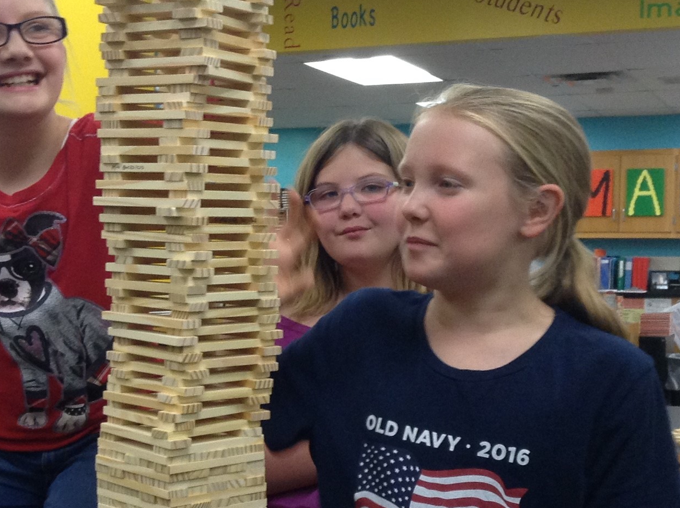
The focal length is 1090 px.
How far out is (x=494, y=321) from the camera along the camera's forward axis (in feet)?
4.49

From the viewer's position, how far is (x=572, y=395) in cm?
128

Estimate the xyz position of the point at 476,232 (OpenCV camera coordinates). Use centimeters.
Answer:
(16, -2, 130)

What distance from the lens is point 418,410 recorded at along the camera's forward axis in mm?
1327

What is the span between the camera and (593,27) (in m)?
7.47

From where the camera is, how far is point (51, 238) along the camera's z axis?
1.59 meters

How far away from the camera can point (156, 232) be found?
1092 mm

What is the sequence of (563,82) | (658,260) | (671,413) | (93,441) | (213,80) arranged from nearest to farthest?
(213,80)
(93,441)
(671,413)
(563,82)
(658,260)

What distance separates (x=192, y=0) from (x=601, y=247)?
13241mm

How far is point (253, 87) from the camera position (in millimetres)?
1142

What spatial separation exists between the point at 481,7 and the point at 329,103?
552 centimetres

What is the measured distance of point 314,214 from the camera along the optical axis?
2096mm

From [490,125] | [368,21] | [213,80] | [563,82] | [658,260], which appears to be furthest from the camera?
[658,260]

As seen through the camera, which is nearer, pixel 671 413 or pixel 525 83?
pixel 671 413

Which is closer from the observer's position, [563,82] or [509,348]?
[509,348]

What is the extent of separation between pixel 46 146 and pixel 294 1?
22.1 feet

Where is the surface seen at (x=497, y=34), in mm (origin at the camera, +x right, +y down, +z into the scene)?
(1054, -1482, 7670)

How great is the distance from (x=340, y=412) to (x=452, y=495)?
0.19 m

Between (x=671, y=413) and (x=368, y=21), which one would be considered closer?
(x=671, y=413)

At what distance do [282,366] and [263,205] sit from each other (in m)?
0.37

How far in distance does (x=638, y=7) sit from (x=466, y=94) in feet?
20.9

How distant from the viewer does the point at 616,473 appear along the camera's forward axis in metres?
1.27

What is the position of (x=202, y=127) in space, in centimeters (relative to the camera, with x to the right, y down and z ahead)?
(-14, -12, 108)
